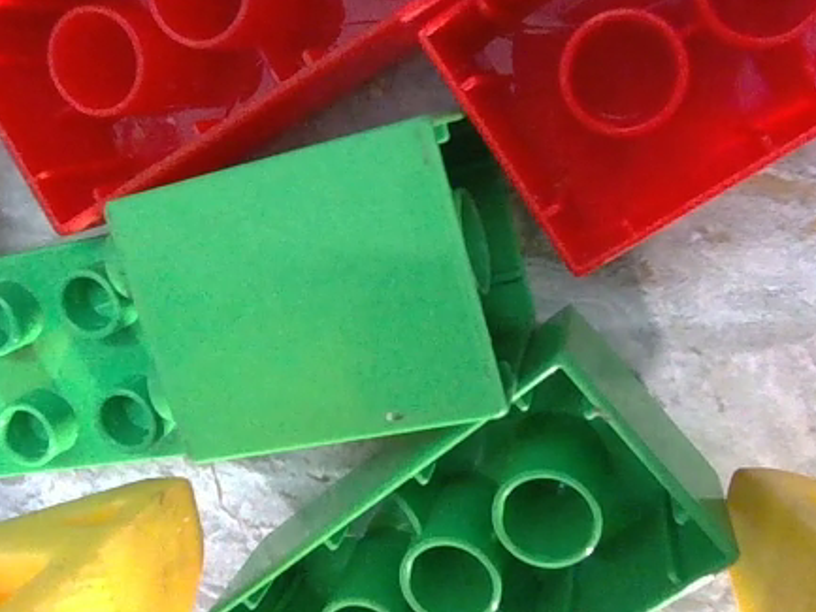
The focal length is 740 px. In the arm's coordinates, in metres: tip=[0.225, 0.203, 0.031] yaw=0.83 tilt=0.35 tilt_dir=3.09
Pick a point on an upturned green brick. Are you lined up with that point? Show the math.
Upturned green brick: at (472, 533)
Spot straight below the gripper: (463, 510)
Gap right in the image ≈ 0.002 m
Gap up in the image ≈ -0.001 m
Image right, in the arm's axes = (cos(yaw), sin(yaw)) = (cos(0.83), sin(0.83)) = (0.675, 0.738)
Image up, in the arm's axes = (-sin(yaw), cos(yaw)) = (-0.738, 0.675)
Move = gap right × image right + gap up × image up = 0.002 × (0.675, 0.738) + (-0.001) × (-0.738, 0.675) = (0.002, 0.001) m
Target = tip + move = (0.225, 0.203) + (0.002, 0.001) = (0.227, 0.204) m
Length of the move = √(0.002² + 0.001²) = 0.002 m
Lined up (within 0.02 m)? 0.002 < 0.02, so yes
